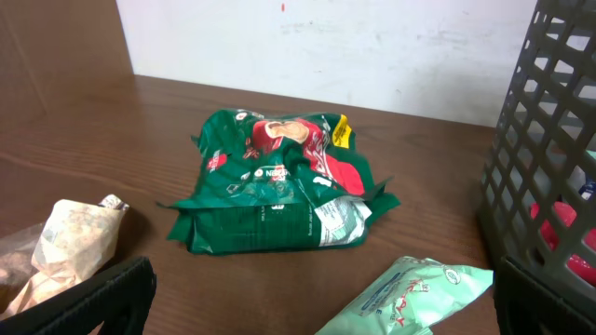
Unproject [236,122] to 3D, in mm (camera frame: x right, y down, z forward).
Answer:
(-80, -57, 374)

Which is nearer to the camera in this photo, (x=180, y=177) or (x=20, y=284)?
(x=20, y=284)

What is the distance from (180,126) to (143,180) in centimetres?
15.5

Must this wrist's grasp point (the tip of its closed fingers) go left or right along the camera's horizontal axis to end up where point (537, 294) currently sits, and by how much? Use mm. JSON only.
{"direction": "right", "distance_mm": 52}

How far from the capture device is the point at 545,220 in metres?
0.22

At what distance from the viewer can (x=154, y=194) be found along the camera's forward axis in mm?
370

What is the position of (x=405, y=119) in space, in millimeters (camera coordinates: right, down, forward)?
(204, -94, 586)

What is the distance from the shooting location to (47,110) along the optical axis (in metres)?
0.54

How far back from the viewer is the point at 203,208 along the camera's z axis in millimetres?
269

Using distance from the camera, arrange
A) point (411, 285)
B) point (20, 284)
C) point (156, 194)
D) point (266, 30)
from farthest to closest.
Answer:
1. point (266, 30)
2. point (156, 194)
3. point (20, 284)
4. point (411, 285)

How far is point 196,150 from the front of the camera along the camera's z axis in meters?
0.46

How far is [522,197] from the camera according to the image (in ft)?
0.83

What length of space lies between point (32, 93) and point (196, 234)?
0.46 meters

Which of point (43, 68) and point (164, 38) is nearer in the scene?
point (43, 68)

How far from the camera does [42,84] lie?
52.2 centimetres

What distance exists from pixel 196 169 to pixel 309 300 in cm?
24.2

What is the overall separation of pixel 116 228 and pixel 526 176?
354 mm

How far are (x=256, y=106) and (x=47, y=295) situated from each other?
44.6 cm

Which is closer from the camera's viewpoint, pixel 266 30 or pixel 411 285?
pixel 411 285

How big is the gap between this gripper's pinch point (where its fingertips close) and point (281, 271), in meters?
0.21

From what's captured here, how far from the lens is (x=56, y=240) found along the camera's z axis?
0.725 feet

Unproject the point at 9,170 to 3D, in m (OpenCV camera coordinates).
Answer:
(-0.383, 0.003, 0.394)

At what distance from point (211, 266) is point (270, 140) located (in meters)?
0.14

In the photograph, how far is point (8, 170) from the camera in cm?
39.4

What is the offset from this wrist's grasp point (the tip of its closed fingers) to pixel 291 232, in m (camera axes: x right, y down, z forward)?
(-0.008, 0.027, 0.190)

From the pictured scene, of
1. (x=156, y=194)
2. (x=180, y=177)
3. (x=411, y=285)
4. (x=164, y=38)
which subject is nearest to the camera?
(x=411, y=285)

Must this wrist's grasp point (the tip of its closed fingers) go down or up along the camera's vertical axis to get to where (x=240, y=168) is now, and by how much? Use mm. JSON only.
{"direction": "up", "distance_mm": 33}
